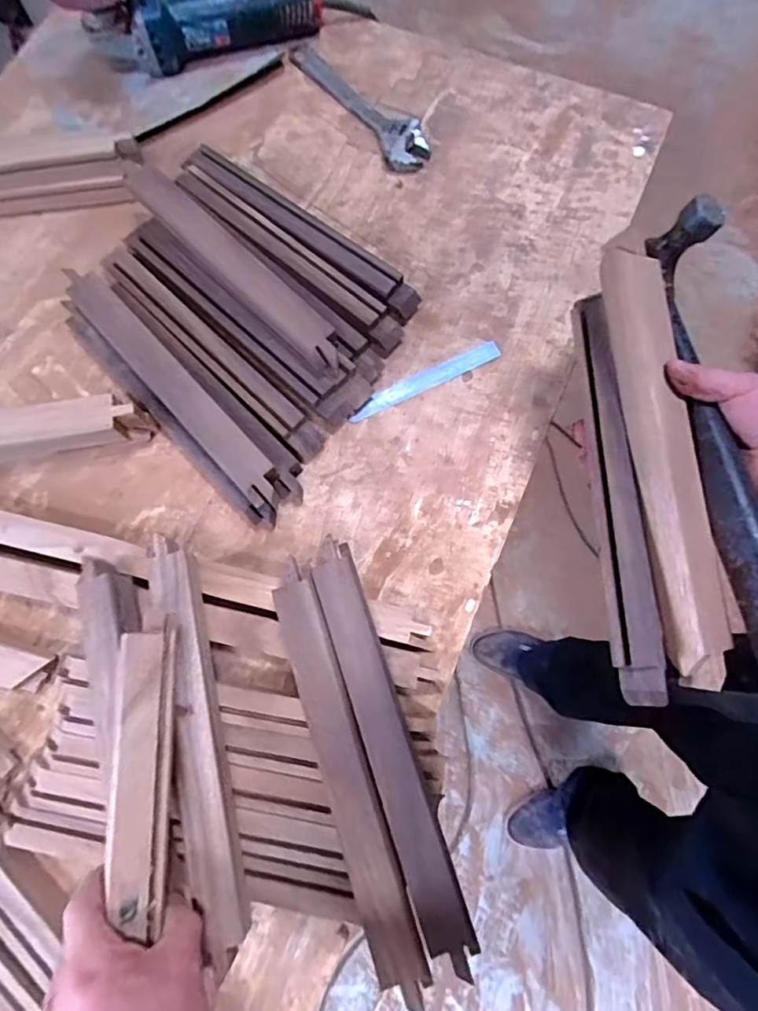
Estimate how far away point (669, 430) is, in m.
0.36
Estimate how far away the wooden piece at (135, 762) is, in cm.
34.2
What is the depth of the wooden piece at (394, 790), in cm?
39.9
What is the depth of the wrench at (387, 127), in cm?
61.8
